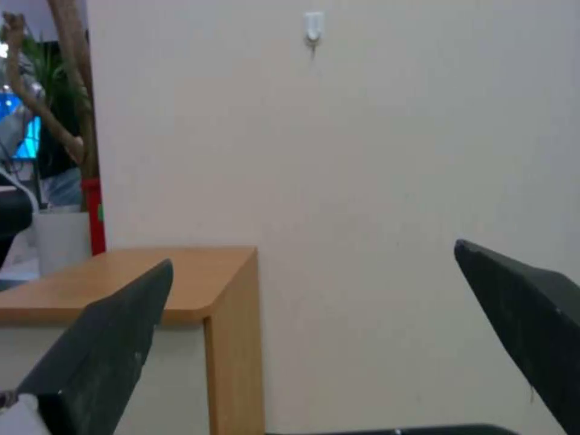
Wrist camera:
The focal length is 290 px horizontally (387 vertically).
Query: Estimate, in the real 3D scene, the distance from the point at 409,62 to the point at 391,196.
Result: 23.0 cm
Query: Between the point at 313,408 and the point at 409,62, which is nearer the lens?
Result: the point at 409,62
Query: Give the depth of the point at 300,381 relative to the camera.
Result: 79.0 cm
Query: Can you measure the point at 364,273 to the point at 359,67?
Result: 36.9 cm
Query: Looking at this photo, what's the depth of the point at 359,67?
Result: 67.2 cm
